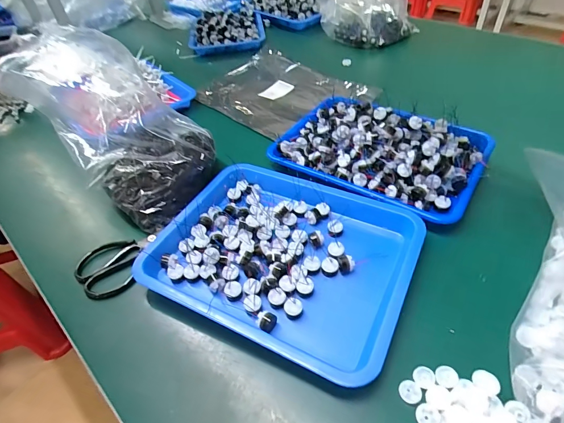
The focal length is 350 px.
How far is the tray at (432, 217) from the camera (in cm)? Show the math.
Edges: (295, 123), (476, 189)
Actual size ≈ 32.8 cm
Apparent size = sqrt((476 - 295)^2 + (189 - 123)^2) = 193 px
Depth = focal length * actual size / apparent size = 350 * 32.8 / 193 = 59.5 cm
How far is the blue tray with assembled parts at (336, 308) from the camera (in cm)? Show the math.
Edges: (148, 244), (385, 362)
Actual size ≈ 35.3 cm
Apparent size = sqrt((385 - 148)^2 + (362 - 244)^2) = 265 px
Depth = focal length * actual size / apparent size = 350 * 35.3 / 265 = 46.6 cm
